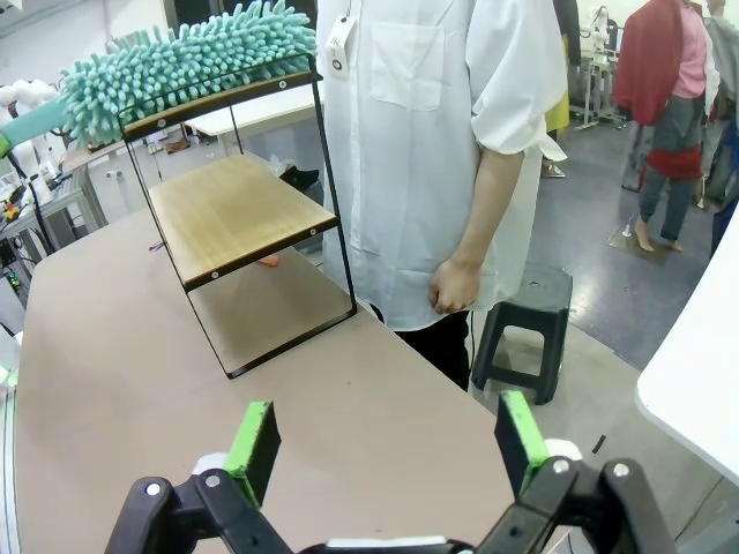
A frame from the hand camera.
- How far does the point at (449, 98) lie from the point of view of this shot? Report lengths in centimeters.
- 55.4 centimeters
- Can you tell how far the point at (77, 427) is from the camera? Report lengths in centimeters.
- 47.0 centimeters
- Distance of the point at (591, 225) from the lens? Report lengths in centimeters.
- 231.3 centimeters
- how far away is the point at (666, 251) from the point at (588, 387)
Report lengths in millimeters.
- 1235 millimeters
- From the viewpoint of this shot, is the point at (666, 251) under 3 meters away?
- Yes
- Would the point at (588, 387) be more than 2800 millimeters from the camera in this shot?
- No
